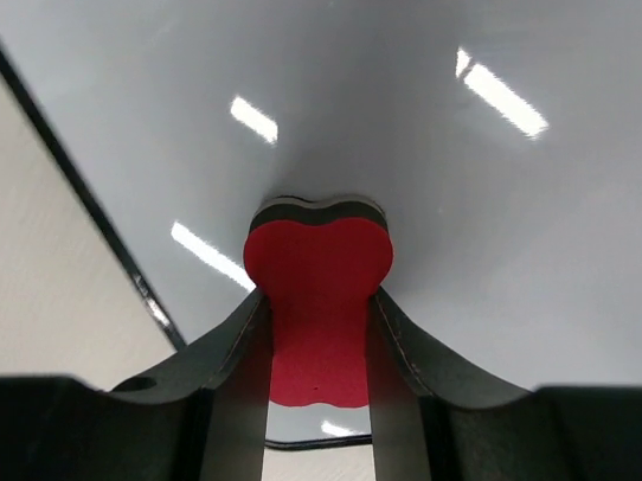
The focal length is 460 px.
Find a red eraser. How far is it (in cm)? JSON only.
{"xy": [319, 254], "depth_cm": 12.0}
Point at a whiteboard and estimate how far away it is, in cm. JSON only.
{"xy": [451, 165], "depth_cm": 12.8}
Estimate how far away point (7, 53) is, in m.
0.12
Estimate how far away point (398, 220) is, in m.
0.14
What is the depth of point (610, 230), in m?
0.13
